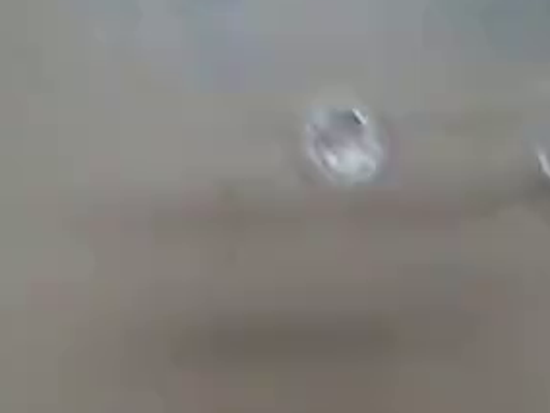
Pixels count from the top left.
* **viewer distance to the tabletop at (244, 338):** 56.4 cm
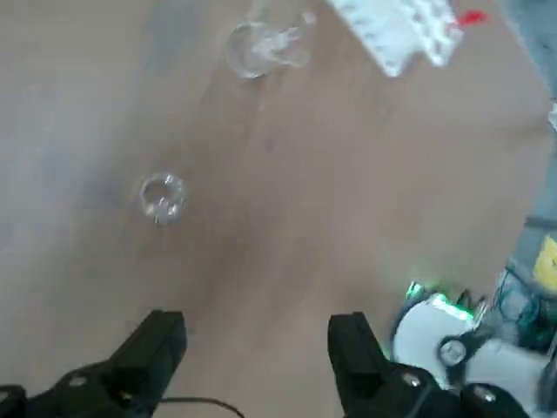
* **viewer distance to the spot at pixel (122, 49):** 38.3 cm
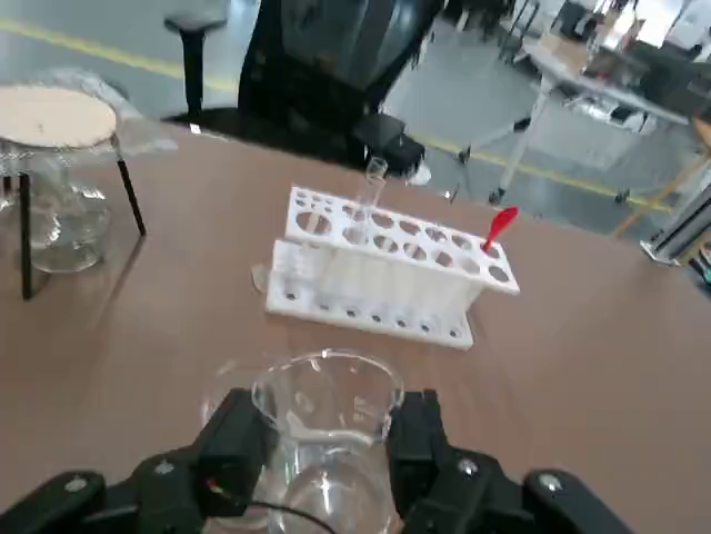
* **viewer distance to the white holed test-tube rack at (382, 283):** 42.6 cm
